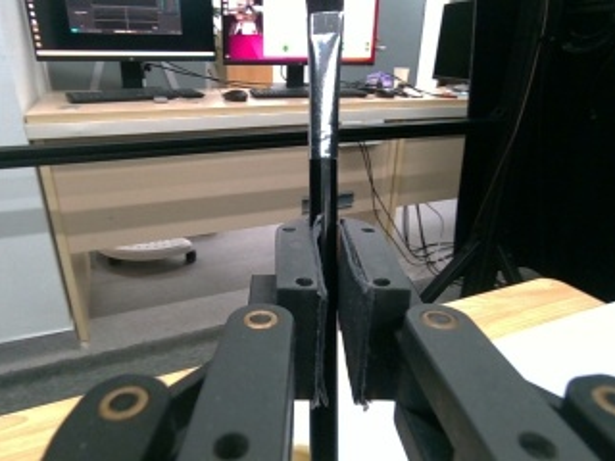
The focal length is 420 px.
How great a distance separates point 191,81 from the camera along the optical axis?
187.7 centimetres

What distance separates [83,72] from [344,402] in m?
1.863

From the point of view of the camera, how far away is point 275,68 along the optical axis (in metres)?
1.761

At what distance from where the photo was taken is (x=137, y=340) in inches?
54.70

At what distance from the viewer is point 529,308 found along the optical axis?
1.778 feet

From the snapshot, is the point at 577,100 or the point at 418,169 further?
the point at 418,169

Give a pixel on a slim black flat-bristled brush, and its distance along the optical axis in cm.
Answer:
(323,106), 10.0 cm

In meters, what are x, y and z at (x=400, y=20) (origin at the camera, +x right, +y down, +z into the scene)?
(0.679, -1.544, 3.086)

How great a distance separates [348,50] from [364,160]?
1.579 feet

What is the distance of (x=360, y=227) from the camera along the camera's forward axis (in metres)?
0.105

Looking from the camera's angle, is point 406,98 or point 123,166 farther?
point 406,98

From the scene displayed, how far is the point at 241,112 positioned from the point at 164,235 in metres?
0.477

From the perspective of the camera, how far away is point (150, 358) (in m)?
1.315

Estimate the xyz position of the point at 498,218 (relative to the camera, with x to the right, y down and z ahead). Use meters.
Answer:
(0.630, -0.041, 1.415)

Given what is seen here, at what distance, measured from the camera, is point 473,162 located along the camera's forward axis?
1373 millimetres

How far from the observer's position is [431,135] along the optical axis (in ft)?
3.993

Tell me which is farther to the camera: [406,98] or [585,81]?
[406,98]

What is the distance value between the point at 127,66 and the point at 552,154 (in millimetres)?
1524
